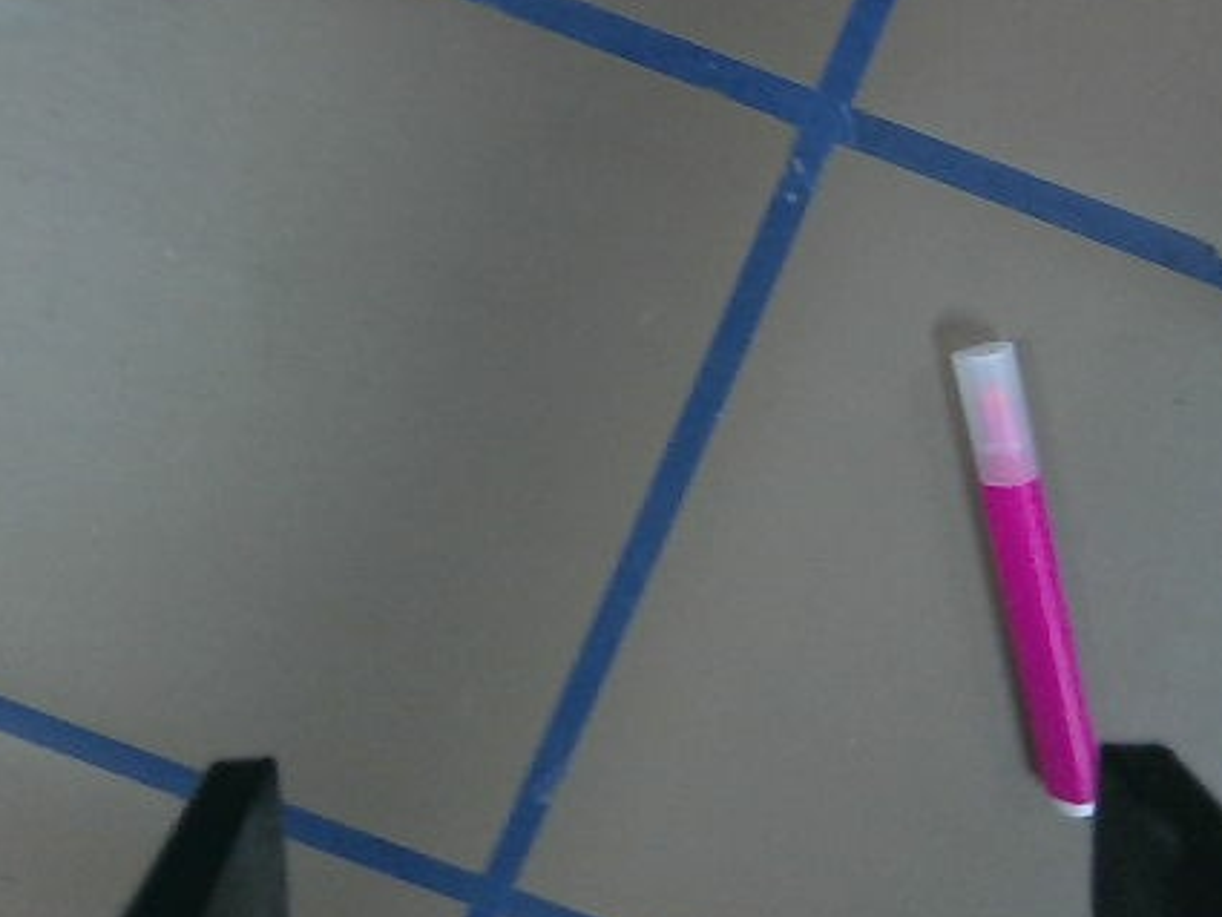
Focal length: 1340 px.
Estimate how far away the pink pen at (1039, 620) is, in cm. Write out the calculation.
Real span ≈ 13.2 cm
Edge pixels: (982, 347), (1080, 814)
Apparent span = √((1080 - 982)² + (814 - 347)²) = 477 px
Depth = focal length · real span / apparent span = 1340 · 13.2 / 477 = 37.1 cm
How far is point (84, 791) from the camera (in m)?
0.39
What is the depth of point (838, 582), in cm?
36.6
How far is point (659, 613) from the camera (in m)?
0.37
